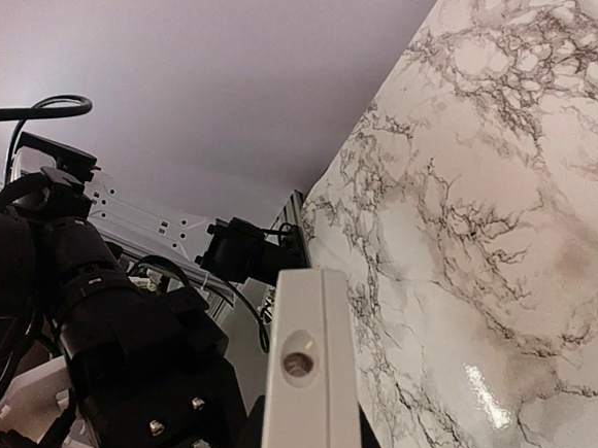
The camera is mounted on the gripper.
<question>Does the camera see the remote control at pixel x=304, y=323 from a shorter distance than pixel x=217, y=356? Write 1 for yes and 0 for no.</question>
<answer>1</answer>
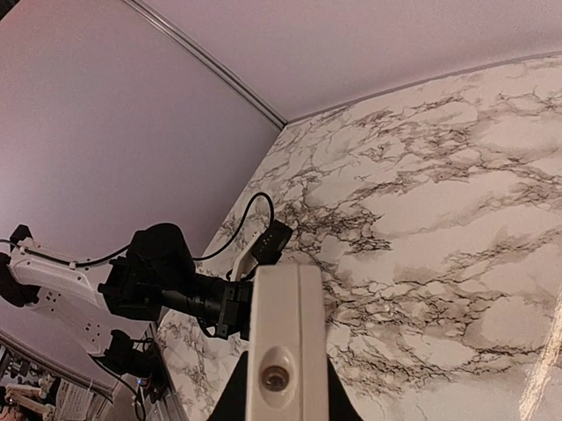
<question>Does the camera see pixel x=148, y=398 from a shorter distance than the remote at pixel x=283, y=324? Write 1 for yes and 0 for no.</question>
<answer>0</answer>
